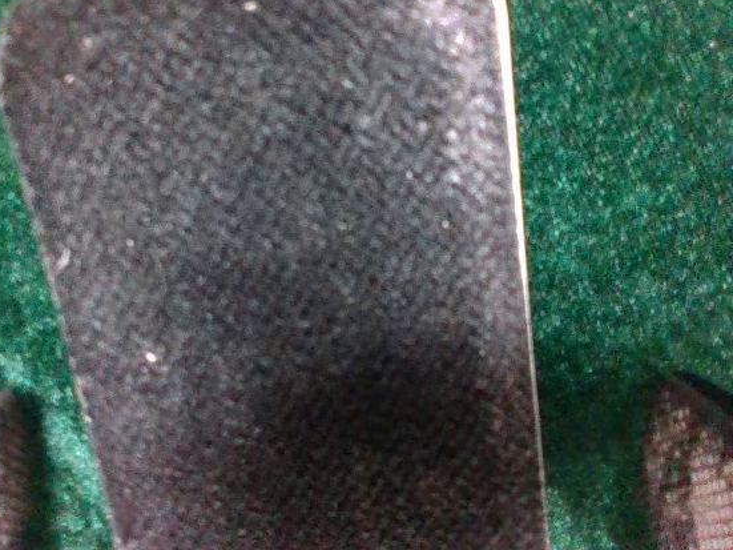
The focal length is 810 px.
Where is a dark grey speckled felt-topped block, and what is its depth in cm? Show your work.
Location: (282, 245)
Opposite edges: (43, 260), (523, 224)
Size in the image = √((523 − 43)² + (260 − 224)²) = 481 px
Physical size ≈ 5.3 cm
Distance from the camera = focal length × physical size ÷ size in the image = 810 × 5.3 ÷ 481 = 8.9 cm
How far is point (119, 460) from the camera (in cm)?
9.6
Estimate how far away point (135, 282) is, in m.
0.09
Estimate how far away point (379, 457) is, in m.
0.10
